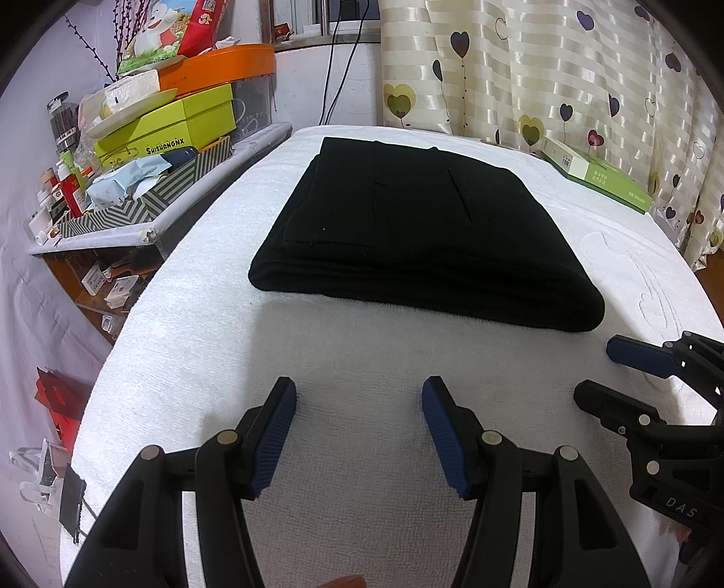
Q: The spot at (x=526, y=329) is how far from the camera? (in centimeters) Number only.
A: 13.9
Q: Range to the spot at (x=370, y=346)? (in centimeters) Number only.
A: 13.4
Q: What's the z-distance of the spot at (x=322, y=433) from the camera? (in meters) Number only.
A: 0.107
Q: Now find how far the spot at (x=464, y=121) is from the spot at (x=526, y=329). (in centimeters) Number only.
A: 51.7
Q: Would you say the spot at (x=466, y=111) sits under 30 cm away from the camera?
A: No
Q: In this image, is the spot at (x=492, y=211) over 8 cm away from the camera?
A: Yes
